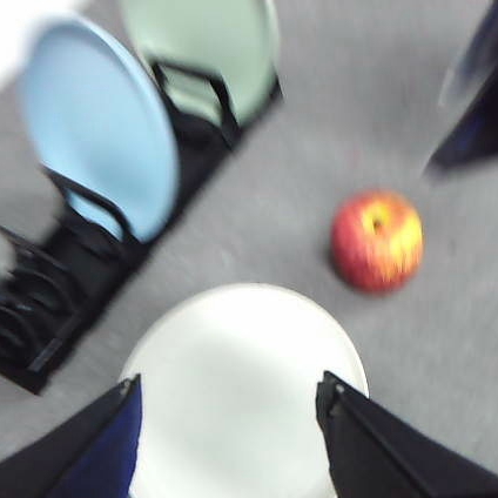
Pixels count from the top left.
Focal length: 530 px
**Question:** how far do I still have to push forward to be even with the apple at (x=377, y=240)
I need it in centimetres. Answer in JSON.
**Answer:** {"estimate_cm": 27.2}

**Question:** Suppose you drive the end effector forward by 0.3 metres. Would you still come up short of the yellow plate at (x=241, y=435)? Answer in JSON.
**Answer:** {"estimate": false}

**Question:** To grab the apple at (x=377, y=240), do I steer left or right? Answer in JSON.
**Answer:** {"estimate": "right"}

